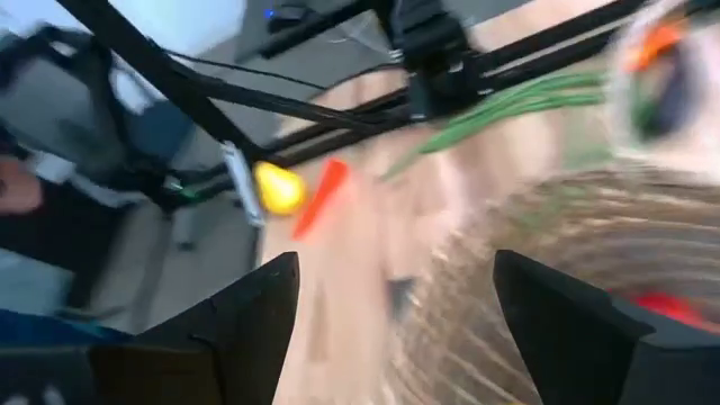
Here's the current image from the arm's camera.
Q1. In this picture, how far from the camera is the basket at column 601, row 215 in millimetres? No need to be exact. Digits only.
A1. 292

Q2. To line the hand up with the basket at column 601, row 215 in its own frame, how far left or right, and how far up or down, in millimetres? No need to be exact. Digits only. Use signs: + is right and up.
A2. [+177, -57]

